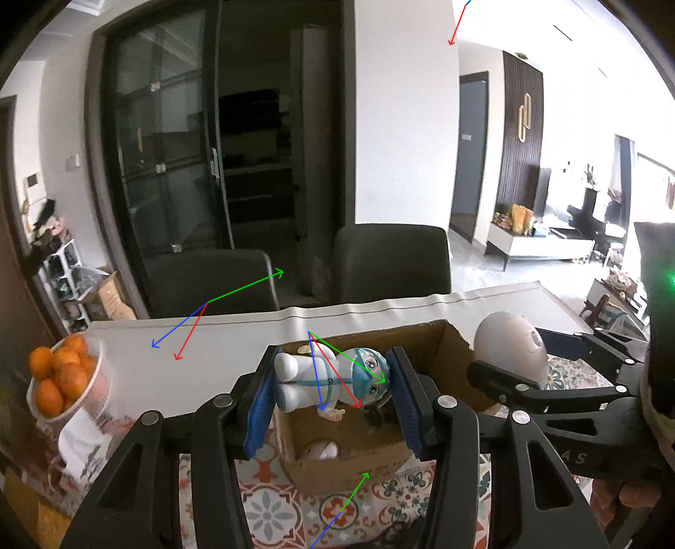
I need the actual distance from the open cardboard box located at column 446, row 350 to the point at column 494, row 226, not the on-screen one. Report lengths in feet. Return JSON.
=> {"answer_ft": 8.6}
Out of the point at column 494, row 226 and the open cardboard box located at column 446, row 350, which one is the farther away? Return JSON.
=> {"answer": "point at column 494, row 226"}
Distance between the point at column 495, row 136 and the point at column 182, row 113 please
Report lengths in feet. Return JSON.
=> {"answer_ft": 9.2}
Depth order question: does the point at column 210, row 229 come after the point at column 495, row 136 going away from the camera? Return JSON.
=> {"answer": false}
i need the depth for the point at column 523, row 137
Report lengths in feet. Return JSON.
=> {"answer_ft": 5.9}
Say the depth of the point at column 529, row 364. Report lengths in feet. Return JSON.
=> {"answer_ft": 0.4}
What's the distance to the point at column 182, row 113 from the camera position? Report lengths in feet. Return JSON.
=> {"answer_ft": 3.3}
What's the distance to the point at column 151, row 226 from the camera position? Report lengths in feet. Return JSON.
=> {"answer_ft": 4.3}
